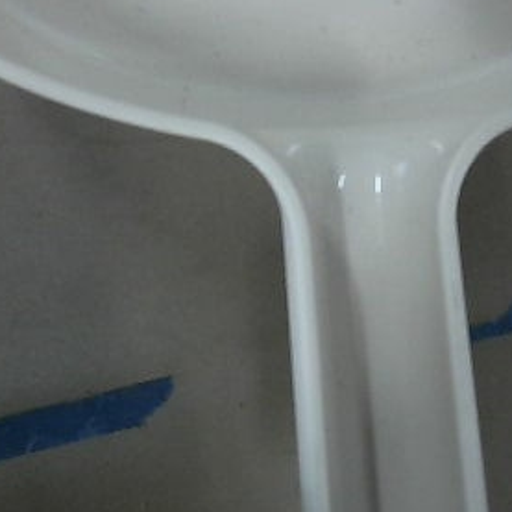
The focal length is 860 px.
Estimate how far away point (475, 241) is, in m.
0.214
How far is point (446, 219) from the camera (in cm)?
14.3
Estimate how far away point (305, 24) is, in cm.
20.5
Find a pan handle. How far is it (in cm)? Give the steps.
Pixel: (390, 463)
Endpoints: (298, 420), (475, 409)
Apparent size = √((475 − 298)² + (420 − 409)²) = 177 px
Real size ≈ 2.9 cm
Depth = focal length × real size ÷ apparent size = 860 × 2.9 ÷ 177 = 14.1 cm
